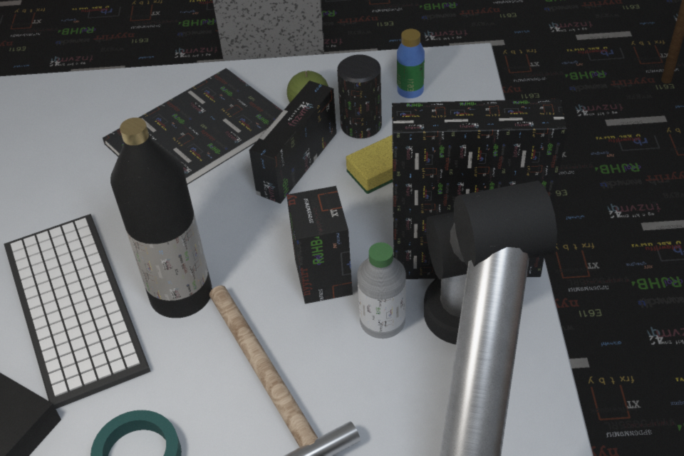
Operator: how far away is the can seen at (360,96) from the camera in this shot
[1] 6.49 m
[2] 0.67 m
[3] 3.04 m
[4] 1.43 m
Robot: 4
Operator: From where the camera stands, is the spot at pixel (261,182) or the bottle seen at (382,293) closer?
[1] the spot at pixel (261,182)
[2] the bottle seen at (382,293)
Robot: 2
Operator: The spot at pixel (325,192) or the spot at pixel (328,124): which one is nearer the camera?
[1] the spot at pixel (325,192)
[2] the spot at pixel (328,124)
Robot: 1
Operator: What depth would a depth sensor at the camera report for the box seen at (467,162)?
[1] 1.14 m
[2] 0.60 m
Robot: 1
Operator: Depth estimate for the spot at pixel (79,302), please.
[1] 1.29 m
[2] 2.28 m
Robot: 1
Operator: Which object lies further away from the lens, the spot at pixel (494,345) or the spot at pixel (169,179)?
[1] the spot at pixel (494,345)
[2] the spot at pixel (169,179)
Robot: 2
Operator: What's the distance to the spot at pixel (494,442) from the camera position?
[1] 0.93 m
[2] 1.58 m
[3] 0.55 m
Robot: 1
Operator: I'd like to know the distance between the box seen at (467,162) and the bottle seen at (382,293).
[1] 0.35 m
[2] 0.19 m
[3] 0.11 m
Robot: 2
